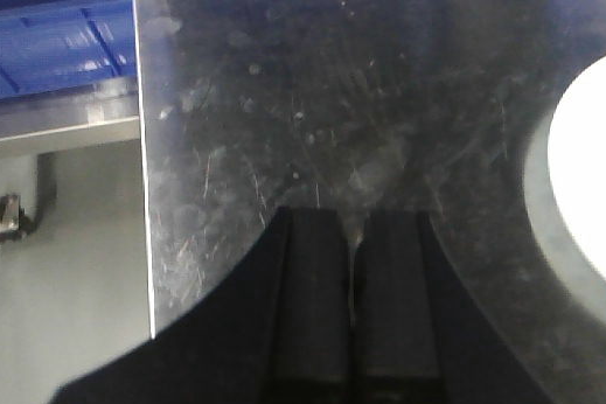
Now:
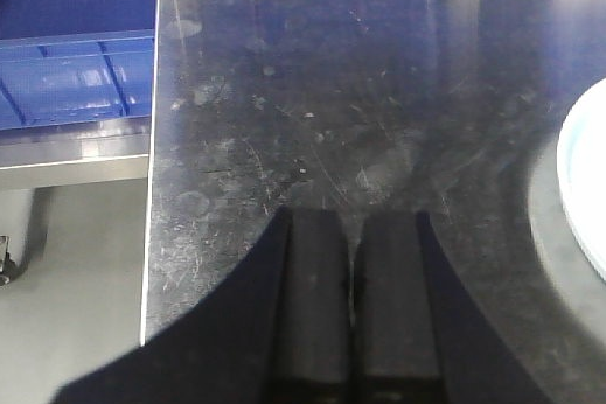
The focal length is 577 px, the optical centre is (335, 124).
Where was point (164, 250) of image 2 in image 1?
[166, 267]
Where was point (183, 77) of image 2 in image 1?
[168, 82]
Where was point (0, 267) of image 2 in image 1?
[16, 225]
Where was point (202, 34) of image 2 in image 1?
[183, 32]
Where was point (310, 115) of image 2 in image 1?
[299, 114]
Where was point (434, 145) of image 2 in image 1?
[426, 138]
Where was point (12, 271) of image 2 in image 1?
[27, 226]
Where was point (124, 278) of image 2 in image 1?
[137, 225]
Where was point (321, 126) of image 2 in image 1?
[312, 126]
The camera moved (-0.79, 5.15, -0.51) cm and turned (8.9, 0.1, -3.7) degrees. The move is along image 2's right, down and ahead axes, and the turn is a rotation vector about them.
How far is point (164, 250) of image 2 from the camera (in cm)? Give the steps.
Same point in image 1: (166, 267)
Lens distortion: small
With the camera's turn undone = (166, 267) rotated by (-8.9, -0.1, 3.7) degrees = (144, 355)
Shift in y = 355 - 250 = 105 px
Pixels from centre = 355 - 124 = 231 px
Depth = (focal length * move down - pixels from centre * move ahead) / shift = (577 * 5.15 - 231 * (-0.51)) / 105 = (2971.55 - (-117.81)) / 105 = 3089.36 / 105 = 29.4 cm
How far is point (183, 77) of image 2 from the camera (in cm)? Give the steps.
Same point in image 1: (168, 82)
Lens distortion: small
With the camera's turn undone = (168, 82) rotated by (-8.9, -0.1, 3.7) degrees = (167, 161)
Shift in y = 161 - 77 = 84 px
Pixels from centre = 161 - 124 = 37 px
Depth = (focal length * move down - pixels from centre * move ahead) / shift = (577 * 5.15 - 37 * (-0.51)) / 84 = (2971.55 - (-18.87)) / 84 = 2990.42 / 84 = 35.6 cm
